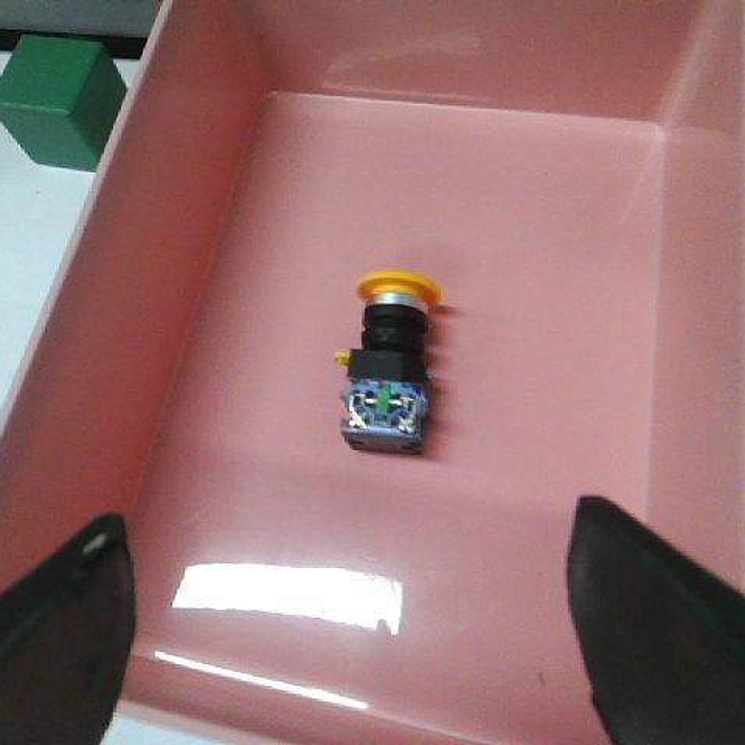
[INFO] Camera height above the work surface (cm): 33.4
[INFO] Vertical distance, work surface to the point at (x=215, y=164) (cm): 3.3
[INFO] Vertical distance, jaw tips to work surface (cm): 21.5
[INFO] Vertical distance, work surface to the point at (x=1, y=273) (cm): 0.0
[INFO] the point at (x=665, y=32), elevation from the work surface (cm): 6.2
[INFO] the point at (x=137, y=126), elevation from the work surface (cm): 10.0
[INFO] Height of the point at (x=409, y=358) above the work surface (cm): 3.6
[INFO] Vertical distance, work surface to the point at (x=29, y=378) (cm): 10.3
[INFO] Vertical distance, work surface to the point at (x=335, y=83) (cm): 1.8
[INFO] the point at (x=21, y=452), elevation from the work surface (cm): 9.2
